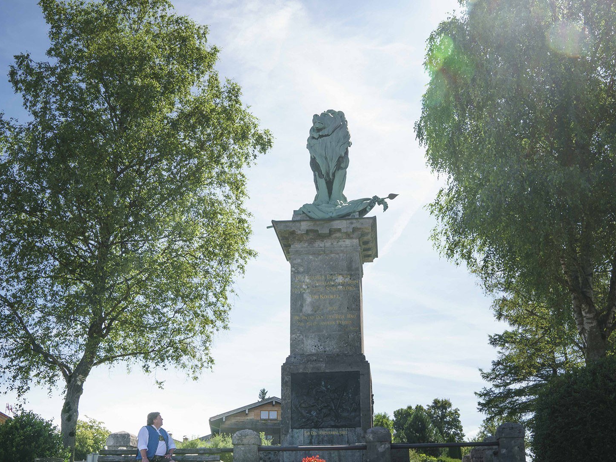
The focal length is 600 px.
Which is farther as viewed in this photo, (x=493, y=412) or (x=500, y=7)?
(x=493, y=412)

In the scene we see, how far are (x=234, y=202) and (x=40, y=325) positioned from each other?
27.2 feet

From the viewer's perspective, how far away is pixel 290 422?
13069 mm

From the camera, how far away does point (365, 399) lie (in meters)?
13.1

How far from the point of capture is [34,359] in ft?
60.7

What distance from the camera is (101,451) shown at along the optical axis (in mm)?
12569

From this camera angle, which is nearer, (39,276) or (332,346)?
(332,346)

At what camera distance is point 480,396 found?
113 feet

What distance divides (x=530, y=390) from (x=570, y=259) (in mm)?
17588

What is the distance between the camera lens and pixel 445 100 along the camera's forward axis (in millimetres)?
18212

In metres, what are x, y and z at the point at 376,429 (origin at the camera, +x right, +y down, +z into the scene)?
(1.20, 3.48, 10.57)

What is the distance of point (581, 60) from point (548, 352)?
17.5 m

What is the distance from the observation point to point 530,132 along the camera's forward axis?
1694cm

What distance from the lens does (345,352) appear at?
13.7 metres

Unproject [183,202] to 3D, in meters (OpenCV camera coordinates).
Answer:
(-4.29, -0.96, 20.69)

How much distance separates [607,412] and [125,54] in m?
18.4

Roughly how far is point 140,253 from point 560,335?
1794cm

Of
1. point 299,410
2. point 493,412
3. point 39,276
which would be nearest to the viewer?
point 299,410

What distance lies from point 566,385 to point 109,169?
50.3 feet

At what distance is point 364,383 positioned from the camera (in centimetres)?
1321

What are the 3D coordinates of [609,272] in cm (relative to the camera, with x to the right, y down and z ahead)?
(914, 125, 1829)

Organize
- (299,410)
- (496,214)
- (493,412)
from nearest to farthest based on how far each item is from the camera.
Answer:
(299,410) → (496,214) → (493,412)

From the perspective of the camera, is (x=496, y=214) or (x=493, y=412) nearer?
(x=496, y=214)
